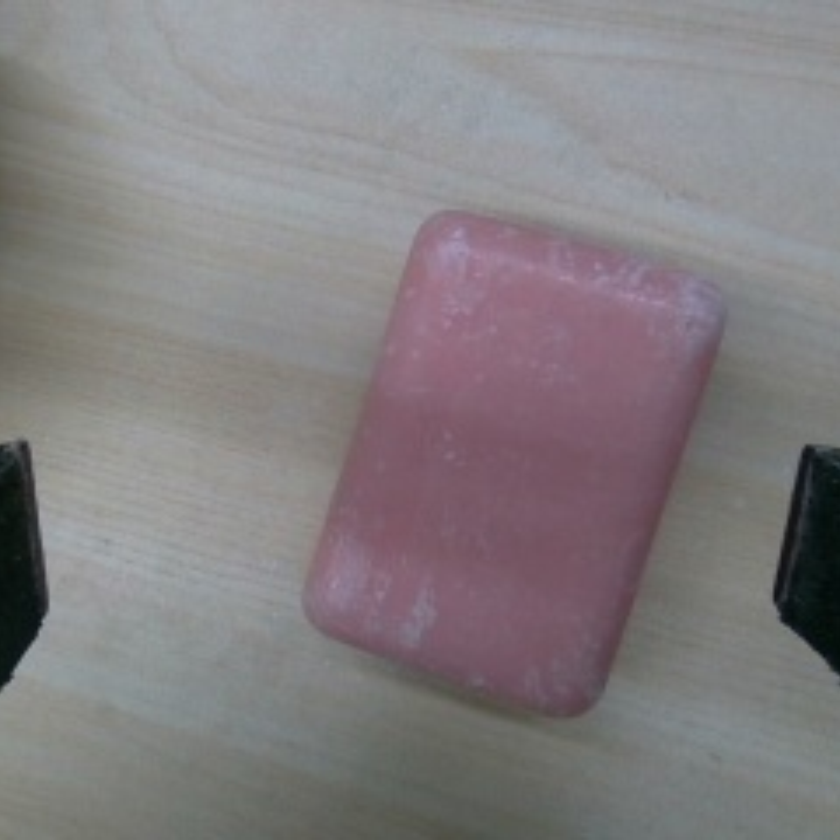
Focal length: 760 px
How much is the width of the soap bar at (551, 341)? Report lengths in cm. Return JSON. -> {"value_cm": 4.9}
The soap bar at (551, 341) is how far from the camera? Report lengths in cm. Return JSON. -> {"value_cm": 12.1}
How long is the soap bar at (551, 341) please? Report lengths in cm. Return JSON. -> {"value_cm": 7.4}
